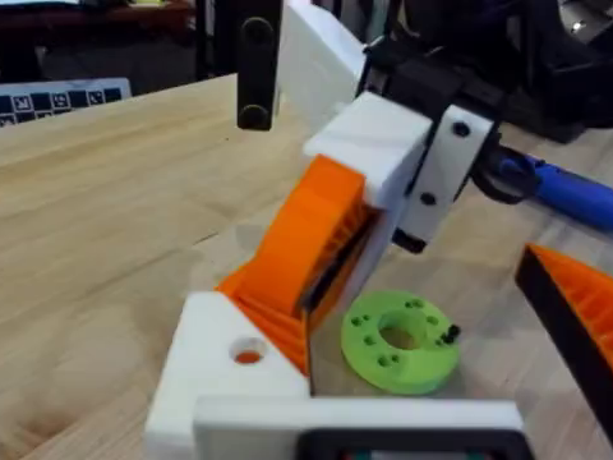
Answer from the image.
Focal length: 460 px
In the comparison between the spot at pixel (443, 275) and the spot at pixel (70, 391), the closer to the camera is the spot at pixel (70, 391).
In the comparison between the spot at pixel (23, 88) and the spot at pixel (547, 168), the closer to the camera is the spot at pixel (547, 168).
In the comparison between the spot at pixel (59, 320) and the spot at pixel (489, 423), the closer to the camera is the spot at pixel (489, 423).
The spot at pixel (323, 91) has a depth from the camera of 26.1 centimetres.
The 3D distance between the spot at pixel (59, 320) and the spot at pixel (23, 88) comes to 132.3 centimetres.
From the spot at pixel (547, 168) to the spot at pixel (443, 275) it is 23.0 centimetres.
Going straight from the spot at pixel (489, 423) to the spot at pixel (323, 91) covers 20.8 centimetres.
